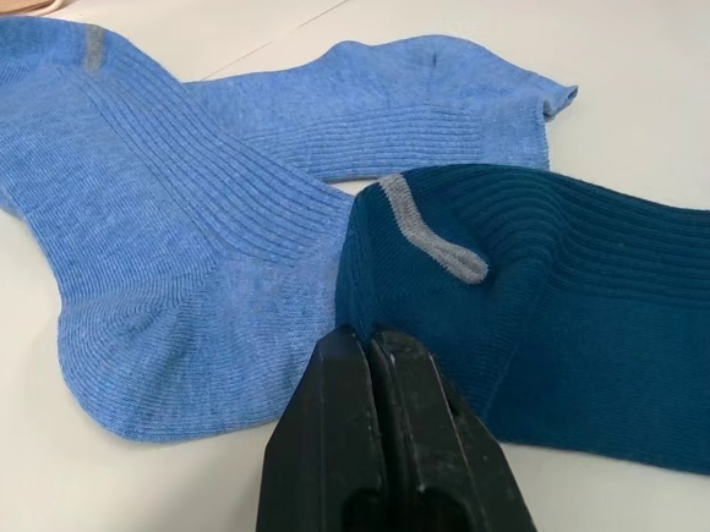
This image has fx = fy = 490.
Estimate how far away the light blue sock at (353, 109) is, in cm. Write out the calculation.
True size ≈ 14.0 cm
Endpoints: (214, 118), (573, 96)
Size in the image = √((573 - 214)² + (118 - 96)²) = 360 px
Distance from the camera = focal length · true size / size in the image = 490 · 14.0 / 360 = 19.1 cm
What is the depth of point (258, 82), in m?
0.20
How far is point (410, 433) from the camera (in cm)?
6.1
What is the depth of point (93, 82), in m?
0.19
